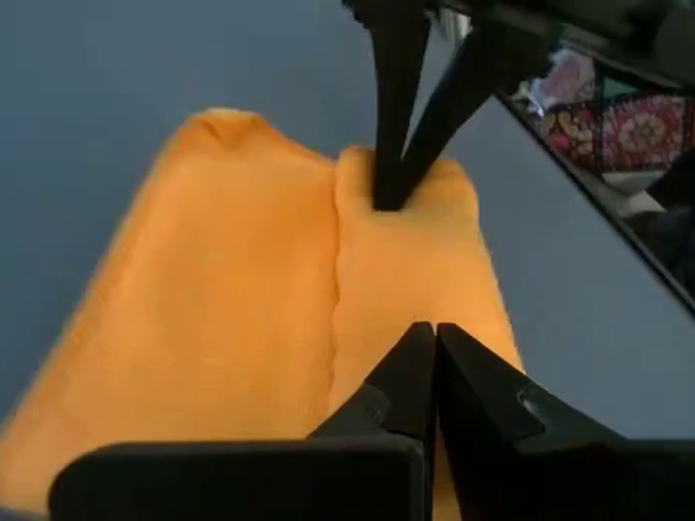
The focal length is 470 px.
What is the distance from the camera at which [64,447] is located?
12.7 cm

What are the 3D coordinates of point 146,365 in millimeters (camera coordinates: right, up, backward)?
(-59, -31, -144)

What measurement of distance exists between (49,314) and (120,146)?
83 mm

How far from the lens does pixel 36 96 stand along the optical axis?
0.682 feet

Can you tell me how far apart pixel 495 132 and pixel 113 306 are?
268 millimetres

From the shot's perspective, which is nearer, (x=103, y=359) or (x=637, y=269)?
(x=103, y=359)

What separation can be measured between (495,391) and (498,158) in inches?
10.27

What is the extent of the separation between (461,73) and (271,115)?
0.117 meters

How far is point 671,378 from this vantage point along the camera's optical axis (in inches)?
8.94

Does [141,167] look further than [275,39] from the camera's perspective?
No

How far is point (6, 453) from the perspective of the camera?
0.123 meters

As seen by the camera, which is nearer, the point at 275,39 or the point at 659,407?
the point at 659,407

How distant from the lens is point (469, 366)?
0.262ft

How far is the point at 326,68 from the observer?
0.298 metres

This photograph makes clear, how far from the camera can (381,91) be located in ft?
0.577

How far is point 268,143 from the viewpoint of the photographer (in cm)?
22.8

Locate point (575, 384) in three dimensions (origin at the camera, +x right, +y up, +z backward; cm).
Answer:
(10.4, -5.7, -20.4)
